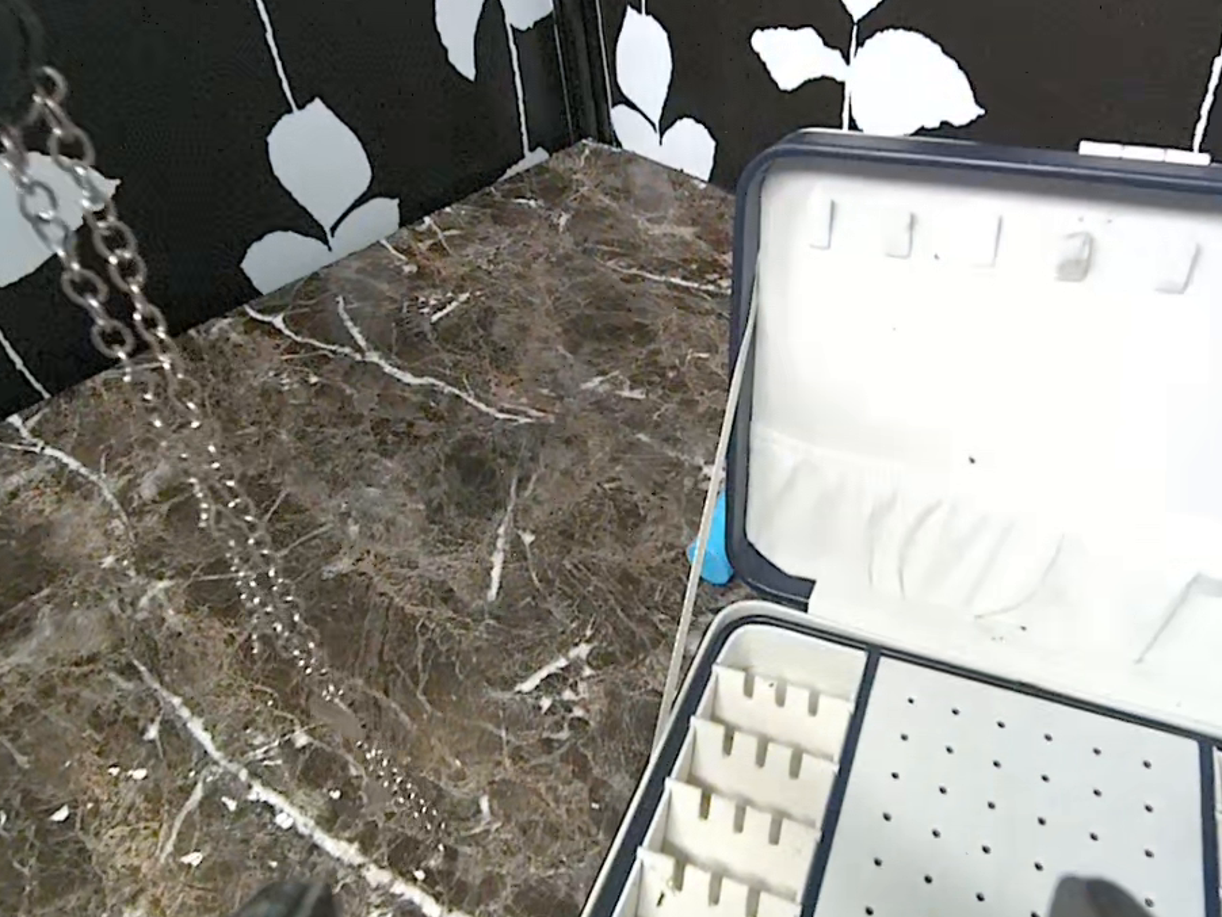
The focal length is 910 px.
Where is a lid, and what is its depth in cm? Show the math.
Pixel: (1172, 435)
Endpoints: (1157, 713), (1210, 167)
Apparent size = √((1210 − 1157)² + (713 − 167)²) = 549 px
Real size ≈ 17.1 cm
Distance = focal length × real size / apparent size = 910 × 17.1 / 549 = 28.3 cm
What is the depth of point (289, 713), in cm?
41.3
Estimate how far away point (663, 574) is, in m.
0.46
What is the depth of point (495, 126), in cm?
82.9
